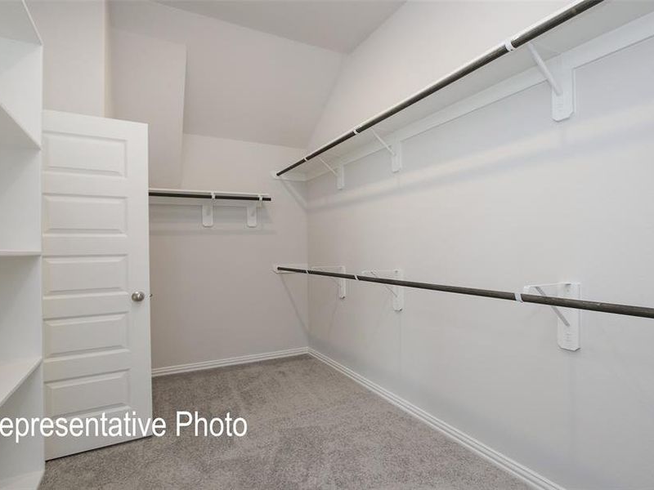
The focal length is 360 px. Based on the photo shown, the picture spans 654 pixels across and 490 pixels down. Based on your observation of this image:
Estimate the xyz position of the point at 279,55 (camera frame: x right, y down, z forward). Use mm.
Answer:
(-351, -1464, 2792)

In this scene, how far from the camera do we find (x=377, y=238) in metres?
2.53

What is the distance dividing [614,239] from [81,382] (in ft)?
8.45

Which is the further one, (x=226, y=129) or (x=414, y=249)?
(x=226, y=129)

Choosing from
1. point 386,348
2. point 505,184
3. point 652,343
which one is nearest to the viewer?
point 652,343

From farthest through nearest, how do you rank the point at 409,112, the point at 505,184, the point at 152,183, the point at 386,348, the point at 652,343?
the point at 152,183 → the point at 386,348 → the point at 409,112 → the point at 505,184 → the point at 652,343

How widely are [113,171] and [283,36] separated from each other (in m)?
1.53

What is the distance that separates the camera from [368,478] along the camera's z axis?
158cm

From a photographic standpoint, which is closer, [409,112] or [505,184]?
[505,184]

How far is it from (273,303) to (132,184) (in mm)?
1801

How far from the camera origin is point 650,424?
1.08 meters

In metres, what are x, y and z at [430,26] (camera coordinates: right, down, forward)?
(0.59, -1.25, 1.99)

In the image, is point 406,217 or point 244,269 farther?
point 244,269

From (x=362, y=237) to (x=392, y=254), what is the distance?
0.40 metres

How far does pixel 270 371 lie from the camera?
10.2 feet

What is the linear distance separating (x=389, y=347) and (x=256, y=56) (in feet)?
7.79

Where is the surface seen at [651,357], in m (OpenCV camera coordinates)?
(1.06, 0.37, 1.08)

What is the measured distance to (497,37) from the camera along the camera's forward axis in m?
1.57

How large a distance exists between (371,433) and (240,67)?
8.98ft

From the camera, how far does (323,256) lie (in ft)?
11.0

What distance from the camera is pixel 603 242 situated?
1.21 m

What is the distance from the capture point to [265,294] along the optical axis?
3535mm

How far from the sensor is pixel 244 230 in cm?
348
